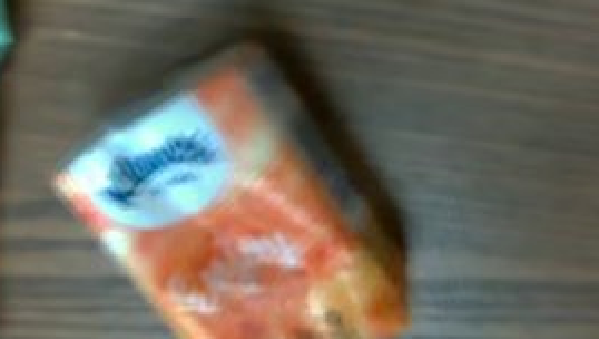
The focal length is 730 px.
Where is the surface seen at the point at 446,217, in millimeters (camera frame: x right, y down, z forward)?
(35, 12, 183)

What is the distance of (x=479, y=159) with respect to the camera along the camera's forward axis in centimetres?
17.6

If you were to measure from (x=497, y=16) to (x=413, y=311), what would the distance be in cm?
7.9

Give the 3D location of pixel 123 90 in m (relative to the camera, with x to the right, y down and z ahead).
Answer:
(-0.044, -0.020, 0.177)

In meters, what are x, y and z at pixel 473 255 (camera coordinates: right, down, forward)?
(0.043, 0.021, 0.186)

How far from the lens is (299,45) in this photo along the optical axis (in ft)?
0.552

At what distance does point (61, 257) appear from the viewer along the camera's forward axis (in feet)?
0.657

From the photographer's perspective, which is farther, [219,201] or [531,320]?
[531,320]

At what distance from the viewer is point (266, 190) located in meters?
0.155

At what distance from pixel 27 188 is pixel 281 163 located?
0.264 feet

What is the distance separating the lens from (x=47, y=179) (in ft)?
0.622

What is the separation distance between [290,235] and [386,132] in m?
0.036

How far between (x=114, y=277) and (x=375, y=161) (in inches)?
3.16

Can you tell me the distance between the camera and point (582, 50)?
163 mm

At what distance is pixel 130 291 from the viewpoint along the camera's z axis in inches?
7.97

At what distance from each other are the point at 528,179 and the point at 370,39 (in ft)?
0.166

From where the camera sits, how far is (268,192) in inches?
6.10

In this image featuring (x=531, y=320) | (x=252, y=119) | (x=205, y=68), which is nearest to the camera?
(x=252, y=119)

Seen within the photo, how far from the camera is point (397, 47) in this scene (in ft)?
0.546

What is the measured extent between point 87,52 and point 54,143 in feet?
0.092

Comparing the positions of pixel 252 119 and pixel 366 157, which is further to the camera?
pixel 366 157

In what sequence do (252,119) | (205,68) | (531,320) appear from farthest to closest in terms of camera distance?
(531,320)
(205,68)
(252,119)
